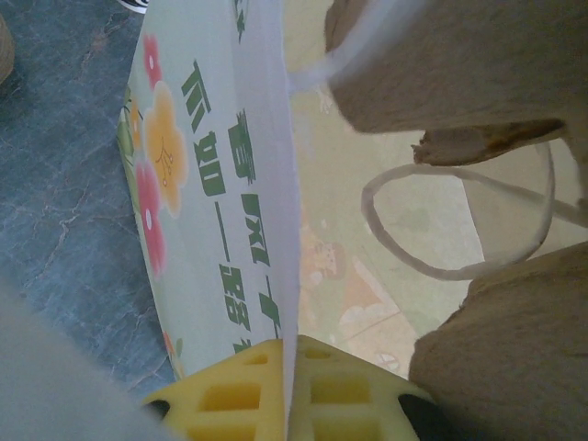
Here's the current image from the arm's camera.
| camera range to point (148,358) (meters) | 0.28 |
| camera-nearest of point (318,222) and point (108,286) | point (108,286) |
| dist point (20,26) to point (88,212) (meters) | 0.15 |
| point (88,212) observed depth (meters) | 0.28 |
| point (326,104) z-depth (meters) | 0.37 |
| point (20,26)/point (338,385) closer to camera | point (338,385) |
